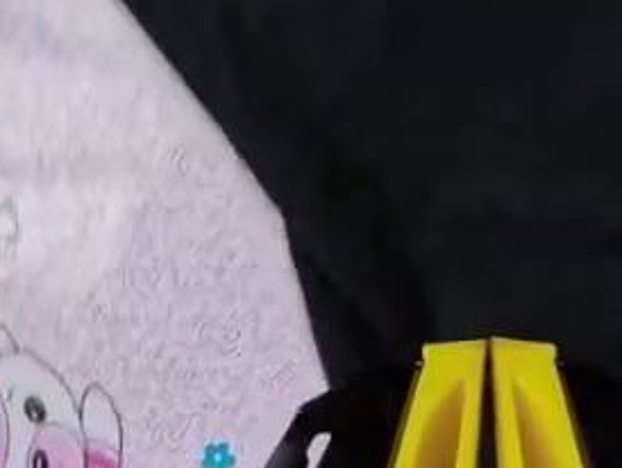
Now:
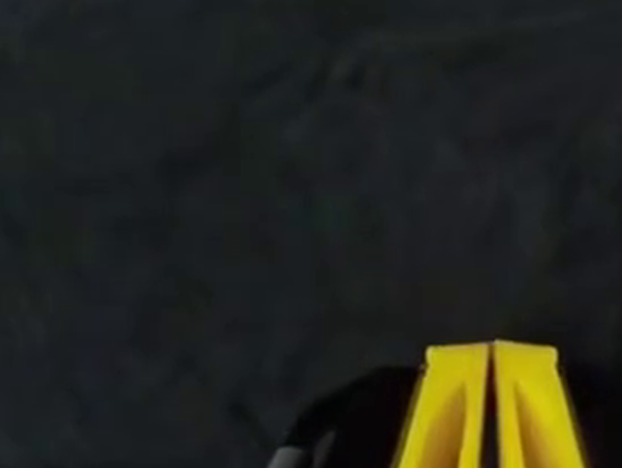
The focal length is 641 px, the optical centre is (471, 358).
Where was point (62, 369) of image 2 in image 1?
[609, 135]
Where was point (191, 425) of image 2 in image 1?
out of view
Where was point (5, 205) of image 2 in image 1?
out of view
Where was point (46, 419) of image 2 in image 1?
[571, 177]
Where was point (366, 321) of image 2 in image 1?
out of view
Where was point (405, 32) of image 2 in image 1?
out of view
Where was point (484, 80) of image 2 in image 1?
out of view
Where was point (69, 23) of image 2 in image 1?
out of view
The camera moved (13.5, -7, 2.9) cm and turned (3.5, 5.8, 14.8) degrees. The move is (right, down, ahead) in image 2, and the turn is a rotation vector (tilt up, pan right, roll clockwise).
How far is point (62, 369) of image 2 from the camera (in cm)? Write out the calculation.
Match in image 1: (609, 135)
Lens distortion: too large to triangulate
Estimated depth ≈ 17.8 cm
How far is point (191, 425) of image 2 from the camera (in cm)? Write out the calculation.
Match in image 1: out of view, so can't triangulate
Estimated depth ≈ 18.6 cm
